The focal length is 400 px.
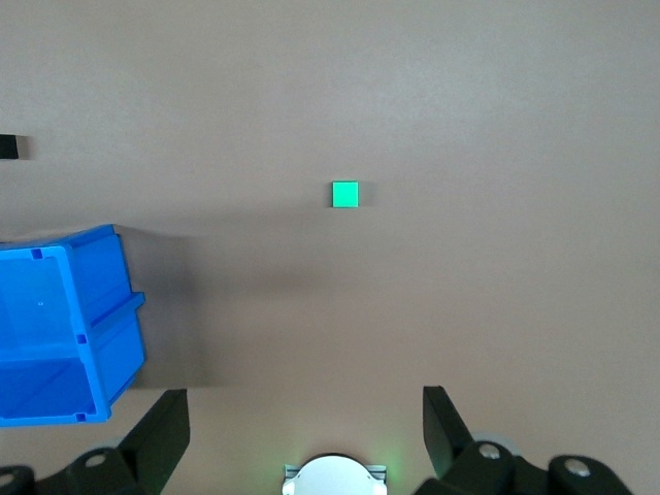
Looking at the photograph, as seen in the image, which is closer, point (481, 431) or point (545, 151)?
point (545, 151)

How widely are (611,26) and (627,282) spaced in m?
0.362

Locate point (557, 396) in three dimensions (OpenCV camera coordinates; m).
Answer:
(0.373, 0.245, 0.657)

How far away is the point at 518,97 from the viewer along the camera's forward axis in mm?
544

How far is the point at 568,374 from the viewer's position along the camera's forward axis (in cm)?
64.6

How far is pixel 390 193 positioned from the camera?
0.587 m

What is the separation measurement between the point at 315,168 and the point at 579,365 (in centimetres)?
52.7

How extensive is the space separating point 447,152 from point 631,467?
635mm

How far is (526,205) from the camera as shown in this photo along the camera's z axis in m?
0.581

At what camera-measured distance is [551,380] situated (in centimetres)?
65.0

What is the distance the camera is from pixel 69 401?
56.5cm

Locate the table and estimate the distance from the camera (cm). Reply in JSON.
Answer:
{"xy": [305, 407], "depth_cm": 68.6}

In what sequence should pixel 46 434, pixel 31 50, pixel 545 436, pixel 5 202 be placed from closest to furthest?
pixel 31 50
pixel 5 202
pixel 545 436
pixel 46 434

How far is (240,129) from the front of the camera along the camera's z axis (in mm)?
574

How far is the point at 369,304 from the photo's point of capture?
0.633 m

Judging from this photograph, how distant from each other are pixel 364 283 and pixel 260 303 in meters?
0.170

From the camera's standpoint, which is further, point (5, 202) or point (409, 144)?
point (5, 202)

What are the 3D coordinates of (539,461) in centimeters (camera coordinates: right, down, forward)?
(36.2, 37.1, 69.0)
